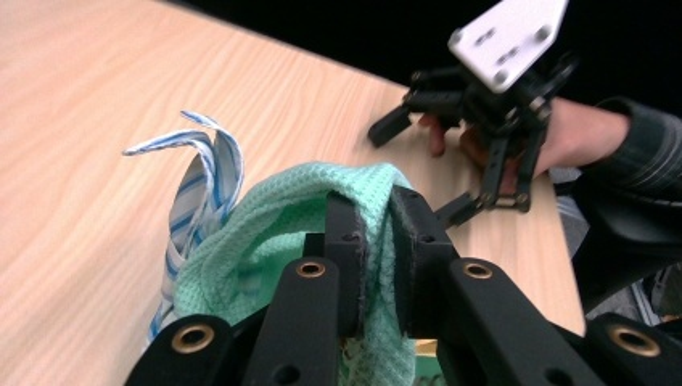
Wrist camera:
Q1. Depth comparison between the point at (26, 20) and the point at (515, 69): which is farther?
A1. The point at (26, 20) is farther.

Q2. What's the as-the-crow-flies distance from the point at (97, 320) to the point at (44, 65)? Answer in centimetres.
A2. My estimate is 23.5 cm.

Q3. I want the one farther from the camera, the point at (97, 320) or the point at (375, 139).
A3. Farther: the point at (375, 139)

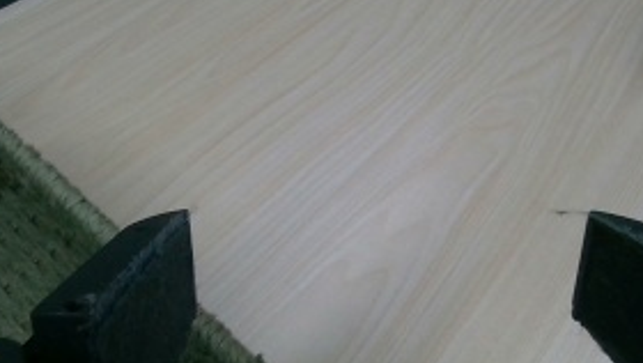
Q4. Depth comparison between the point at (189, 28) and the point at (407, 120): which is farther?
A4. The point at (189, 28) is farther.

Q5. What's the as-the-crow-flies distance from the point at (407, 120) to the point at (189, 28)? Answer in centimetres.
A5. My estimate is 18.4 cm.

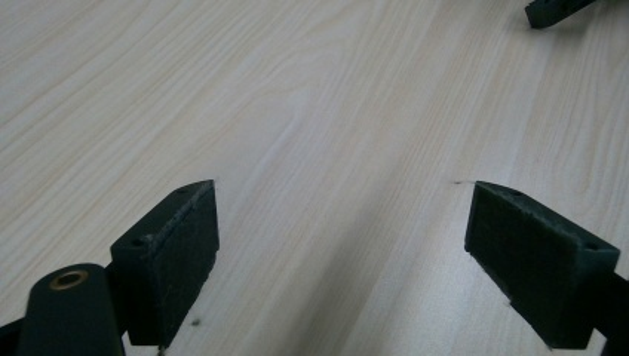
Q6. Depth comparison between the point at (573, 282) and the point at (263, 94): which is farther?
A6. The point at (263, 94) is farther.

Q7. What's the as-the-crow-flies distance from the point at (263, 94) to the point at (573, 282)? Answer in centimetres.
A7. My estimate is 17.3 cm.

